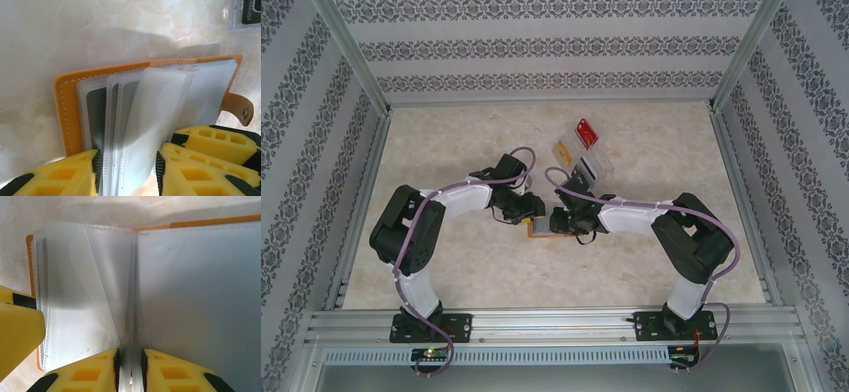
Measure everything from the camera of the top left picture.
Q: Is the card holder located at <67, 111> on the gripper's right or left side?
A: Left
